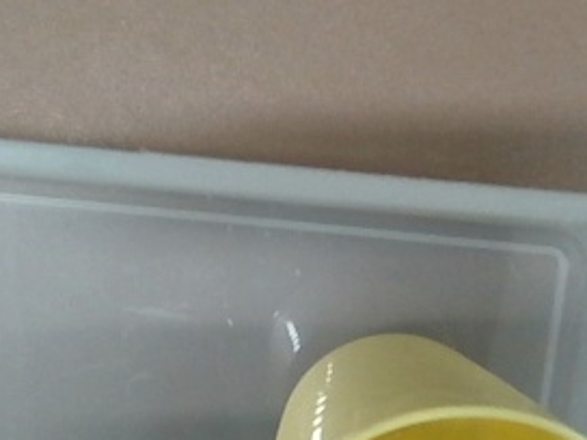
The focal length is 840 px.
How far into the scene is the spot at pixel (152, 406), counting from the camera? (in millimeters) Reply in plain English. I'd estimate 234 millimetres.
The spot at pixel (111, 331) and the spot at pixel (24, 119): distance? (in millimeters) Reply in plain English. That's roughly 62 millimetres.
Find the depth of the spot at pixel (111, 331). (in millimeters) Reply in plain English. It's 232 millimetres away.
